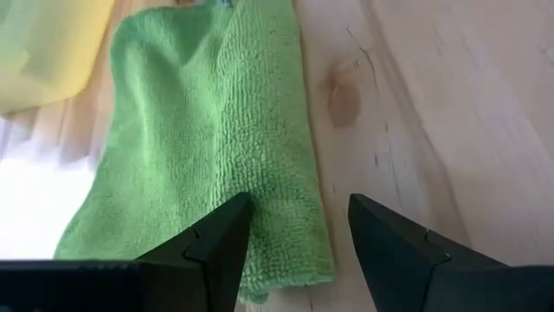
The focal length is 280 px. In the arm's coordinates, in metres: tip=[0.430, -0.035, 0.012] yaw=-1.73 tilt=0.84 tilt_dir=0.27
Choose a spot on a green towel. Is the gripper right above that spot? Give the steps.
Green towel: pixel (195, 100)
Going straight down, the gripper lands at: (308, 209)
Gap right in the picture ≈ -0.068 m
Gap up in the picture ≈ 0.072 m
Picture right, in the arm's axes = (cos(yaw), sin(yaw)) = (cos(-1.73), sin(-1.73)) = (-0.159, -0.987)
Picture up, in the arm's axes = (-sin(yaw), cos(yaw)) = (0.987, -0.159)
Move = gap right * picture right + gap up * picture up = -0.068 * (-0.159, -0.987) + 0.072 * (0.987, -0.159) = (0.082, 0.056) m
New position = tip + move = (0.430, -0.035) + (0.082, 0.056) = (0.512, 0.021) m
Length of the move = sqrt(0.082^2 + 0.056^2) = 0.099 m
Lined up (within 0.02 m)? 0.099 >= 0.02, so no
